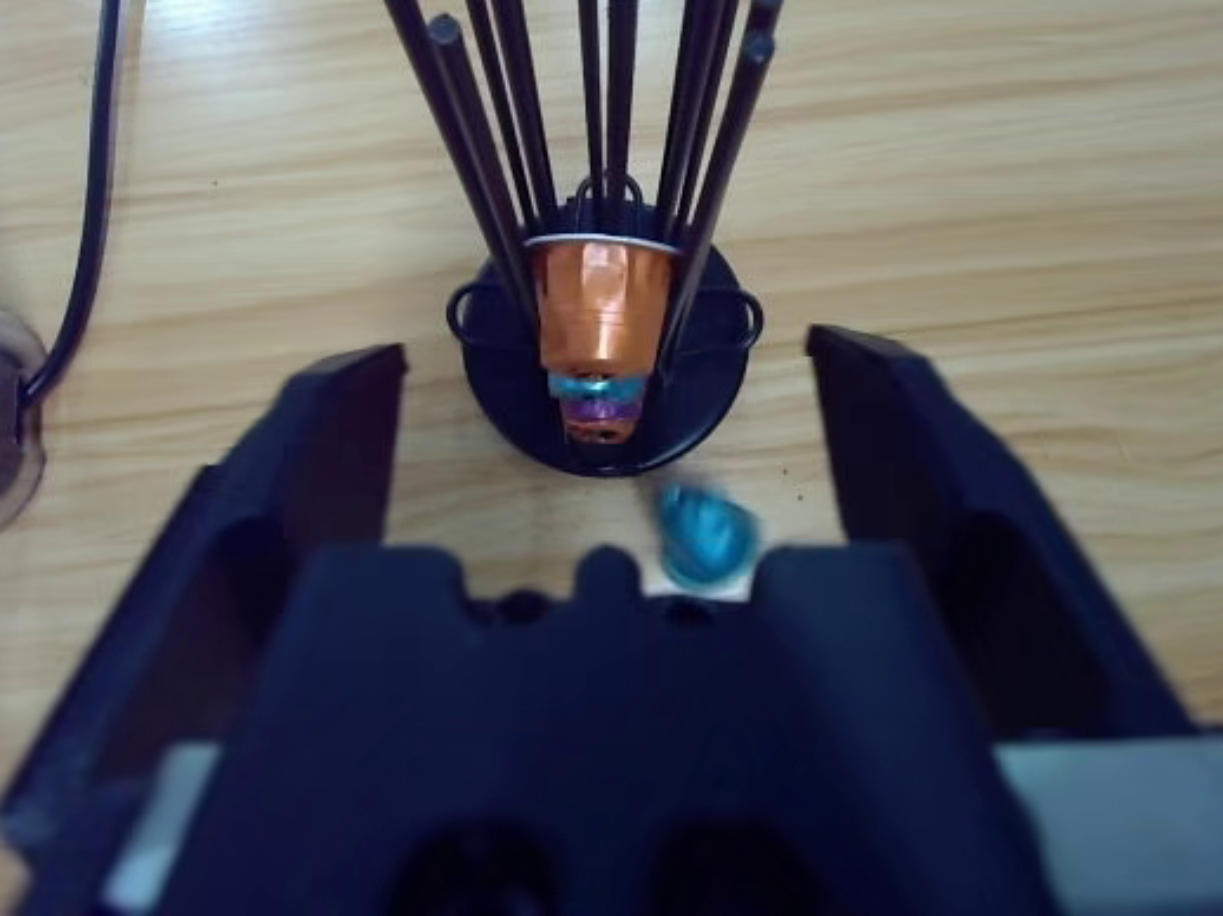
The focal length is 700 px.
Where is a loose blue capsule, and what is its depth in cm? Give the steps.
Position in the image: (702, 534)
Edges: (662, 537), (759, 537)
Size in the image = 759 - 662 = 97 px
Actual size: about 3.5 cm
Depth = focal length * actual size / size in the image = 700 * 3.5 / 97 = 25.3 cm
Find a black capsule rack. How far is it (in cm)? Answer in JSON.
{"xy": [709, 383], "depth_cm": 26.5}
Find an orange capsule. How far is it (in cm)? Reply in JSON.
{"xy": [607, 305], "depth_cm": 13.9}
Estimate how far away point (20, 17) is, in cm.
30.4
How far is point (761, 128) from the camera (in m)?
0.29
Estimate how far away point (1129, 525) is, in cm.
26.1
